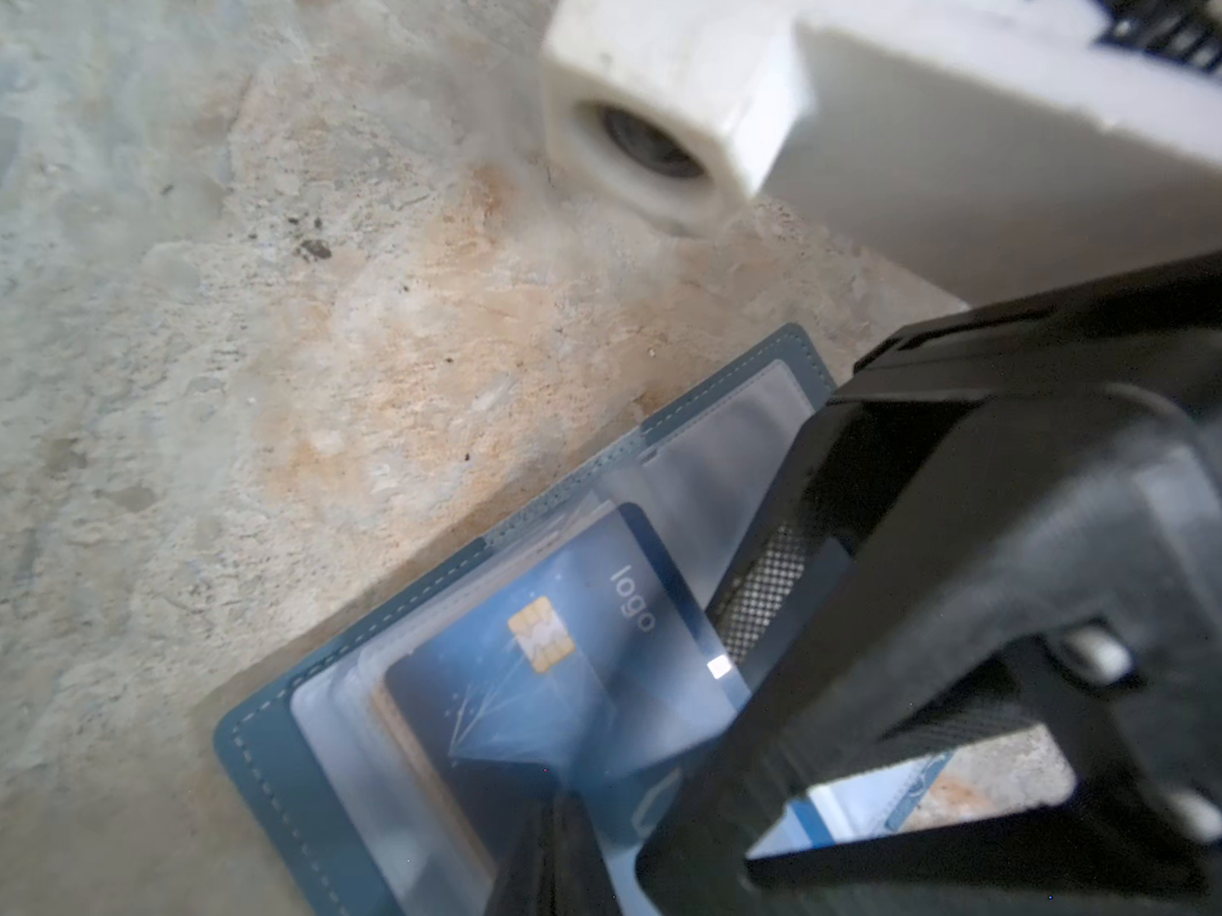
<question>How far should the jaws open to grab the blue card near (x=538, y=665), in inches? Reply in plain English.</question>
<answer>The blue card near (x=538, y=665) is approximately 2.1 in in width.</answer>
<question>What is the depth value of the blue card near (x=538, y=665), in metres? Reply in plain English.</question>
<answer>In camera coordinates, the blue card near (x=538, y=665) has a depth of 0.098 m.</answer>
